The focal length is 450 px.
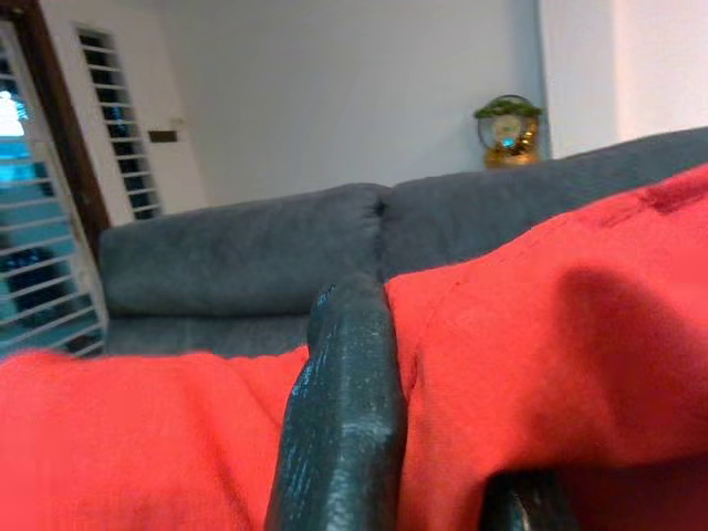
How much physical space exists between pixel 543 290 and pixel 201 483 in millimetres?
61

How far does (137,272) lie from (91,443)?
0.940m

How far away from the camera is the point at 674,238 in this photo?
6.4 centimetres

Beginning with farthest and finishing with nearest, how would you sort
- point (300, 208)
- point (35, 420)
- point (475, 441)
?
point (300, 208) > point (35, 420) > point (475, 441)

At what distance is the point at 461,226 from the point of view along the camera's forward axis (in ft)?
2.280

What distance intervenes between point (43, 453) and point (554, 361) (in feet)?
0.269

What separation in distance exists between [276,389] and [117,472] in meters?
0.031

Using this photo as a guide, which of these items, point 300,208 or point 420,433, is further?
point 300,208

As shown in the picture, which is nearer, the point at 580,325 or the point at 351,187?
the point at 580,325

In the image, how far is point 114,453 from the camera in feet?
0.246

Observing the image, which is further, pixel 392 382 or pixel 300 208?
pixel 300 208

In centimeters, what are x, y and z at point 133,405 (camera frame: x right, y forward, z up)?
(-4.2, 8.3, -2.6)

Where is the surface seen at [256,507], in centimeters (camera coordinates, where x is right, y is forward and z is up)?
(-1.6, 7.2, -3.9)

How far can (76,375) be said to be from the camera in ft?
0.306

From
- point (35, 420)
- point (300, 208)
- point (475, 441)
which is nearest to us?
point (475, 441)

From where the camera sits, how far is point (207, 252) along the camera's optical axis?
86.1cm

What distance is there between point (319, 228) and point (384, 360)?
0.746 m

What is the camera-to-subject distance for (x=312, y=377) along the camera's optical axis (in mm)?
62

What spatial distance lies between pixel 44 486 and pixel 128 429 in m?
0.014

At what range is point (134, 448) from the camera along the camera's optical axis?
7.5 cm

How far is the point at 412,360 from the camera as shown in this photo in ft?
0.215

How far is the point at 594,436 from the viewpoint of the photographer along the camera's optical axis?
0.058 meters

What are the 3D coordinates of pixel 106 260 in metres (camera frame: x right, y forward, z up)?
(-0.541, 0.970, 0.006)
